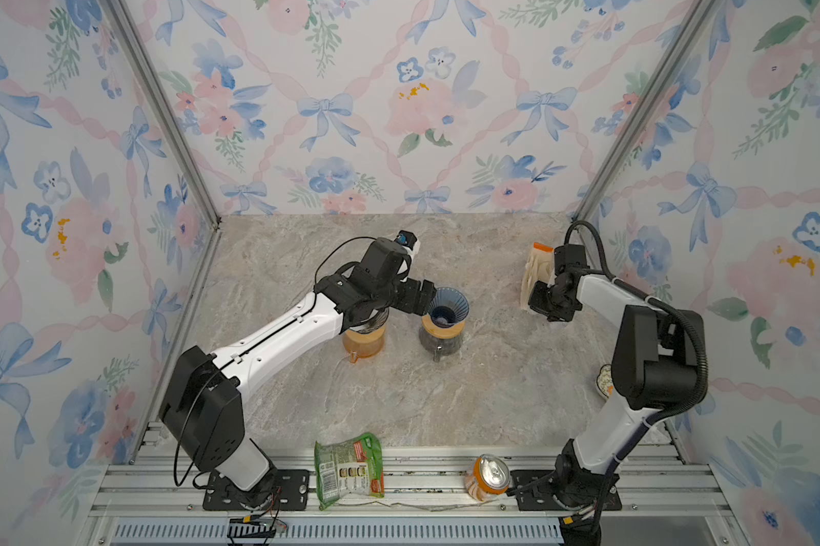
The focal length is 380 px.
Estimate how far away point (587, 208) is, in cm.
120.3
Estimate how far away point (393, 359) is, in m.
0.932
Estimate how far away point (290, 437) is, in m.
0.821
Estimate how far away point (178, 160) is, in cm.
105.1
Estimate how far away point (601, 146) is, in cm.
106.2
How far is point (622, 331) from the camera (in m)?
0.547
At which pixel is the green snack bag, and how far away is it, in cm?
(351, 467), 75.1 cm
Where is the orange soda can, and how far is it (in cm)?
(488, 469), 68.2 cm
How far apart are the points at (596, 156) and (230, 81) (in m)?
1.006
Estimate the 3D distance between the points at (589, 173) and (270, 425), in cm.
110.8
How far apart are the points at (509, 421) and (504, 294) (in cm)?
33.9
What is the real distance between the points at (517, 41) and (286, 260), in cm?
80.7
